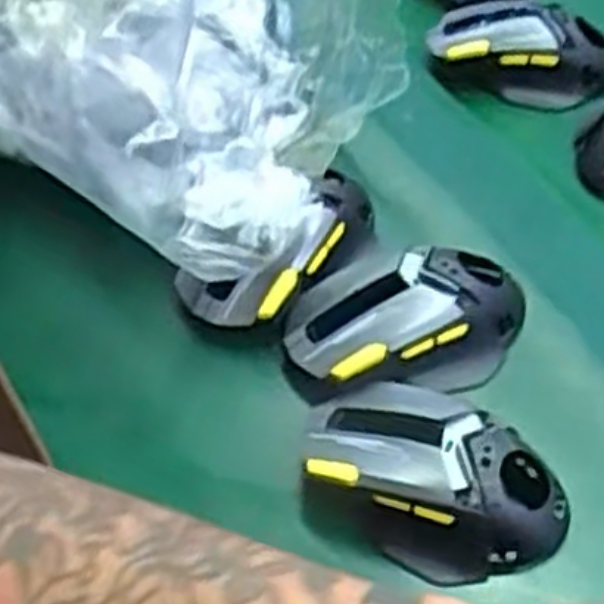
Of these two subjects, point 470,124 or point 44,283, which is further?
point 470,124

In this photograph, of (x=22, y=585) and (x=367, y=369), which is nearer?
(x=22, y=585)

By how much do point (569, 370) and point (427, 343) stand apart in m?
0.073

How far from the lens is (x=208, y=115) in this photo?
52.5 centimetres

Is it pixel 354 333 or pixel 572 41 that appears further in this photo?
pixel 572 41

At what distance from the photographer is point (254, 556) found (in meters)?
0.339

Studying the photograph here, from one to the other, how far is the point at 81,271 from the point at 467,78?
0.836 ft

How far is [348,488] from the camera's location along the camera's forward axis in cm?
42.9

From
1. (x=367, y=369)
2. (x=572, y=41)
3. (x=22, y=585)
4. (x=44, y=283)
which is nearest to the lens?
(x=22, y=585)

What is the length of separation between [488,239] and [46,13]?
23.7 cm

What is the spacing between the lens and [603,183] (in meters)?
0.558

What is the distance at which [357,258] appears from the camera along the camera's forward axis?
19.81 inches

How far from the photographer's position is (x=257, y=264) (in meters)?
0.478

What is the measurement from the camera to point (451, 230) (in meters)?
0.538

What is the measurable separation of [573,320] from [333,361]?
0.418 feet

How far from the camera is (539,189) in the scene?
0.567 meters

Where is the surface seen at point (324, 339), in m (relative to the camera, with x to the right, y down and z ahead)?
(0.011, 0.018, 0.477)

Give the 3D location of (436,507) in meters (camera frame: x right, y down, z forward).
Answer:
(0.055, 0.084, 0.410)

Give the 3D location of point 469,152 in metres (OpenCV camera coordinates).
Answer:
(0.099, -0.088, 0.597)

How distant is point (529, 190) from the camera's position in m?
0.567

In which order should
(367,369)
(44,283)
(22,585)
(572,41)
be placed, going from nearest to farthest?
(22,585) → (367,369) → (44,283) → (572,41)

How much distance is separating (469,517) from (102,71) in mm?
267

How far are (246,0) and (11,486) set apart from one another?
0.300 meters
